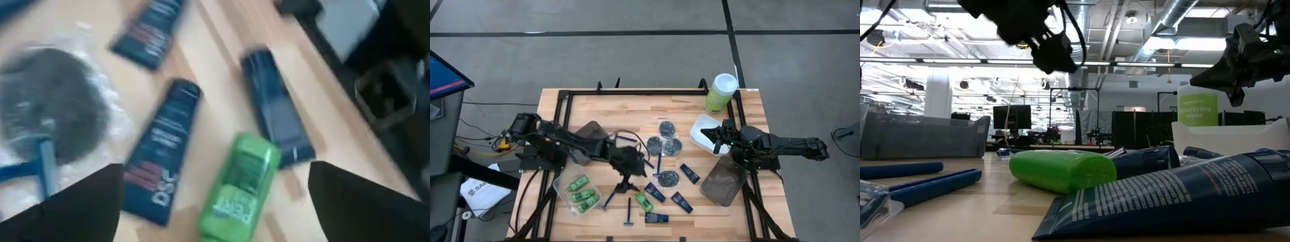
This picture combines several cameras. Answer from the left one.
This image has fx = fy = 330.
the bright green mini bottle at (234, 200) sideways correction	18 mm to the right
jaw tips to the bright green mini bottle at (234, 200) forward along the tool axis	87 mm
